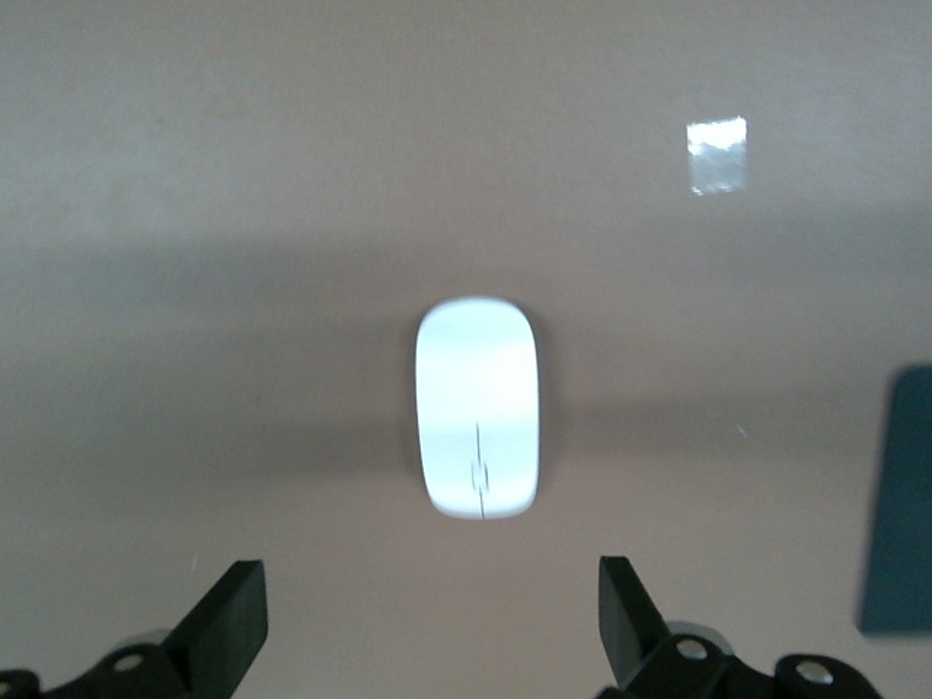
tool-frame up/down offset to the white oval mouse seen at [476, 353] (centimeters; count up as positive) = 5.4
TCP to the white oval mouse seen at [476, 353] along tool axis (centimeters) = 11.3
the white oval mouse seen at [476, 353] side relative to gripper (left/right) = right
